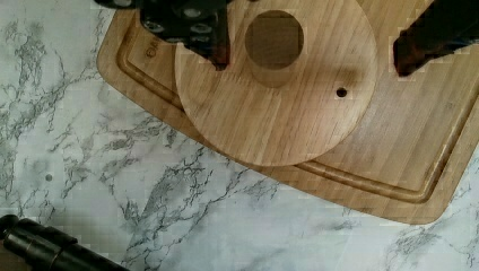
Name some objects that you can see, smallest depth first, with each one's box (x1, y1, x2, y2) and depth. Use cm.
1. round wooden lid: [175, 0, 377, 166], 24.2 cm
2. wooden cutting board: [98, 0, 479, 224], 26.2 cm

